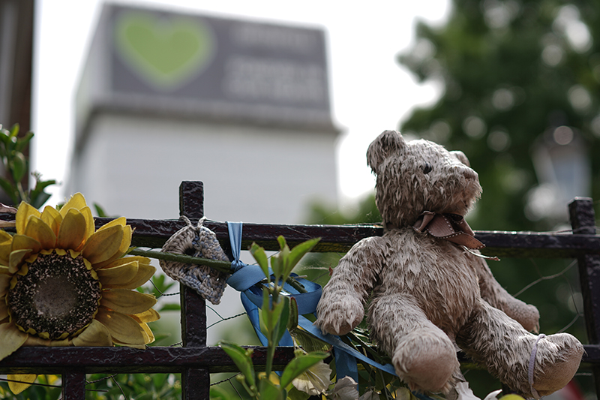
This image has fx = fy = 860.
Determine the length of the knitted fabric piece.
9.0 cm
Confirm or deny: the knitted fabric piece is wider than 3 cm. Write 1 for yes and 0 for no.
1
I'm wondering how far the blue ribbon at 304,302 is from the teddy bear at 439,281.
13.0 cm
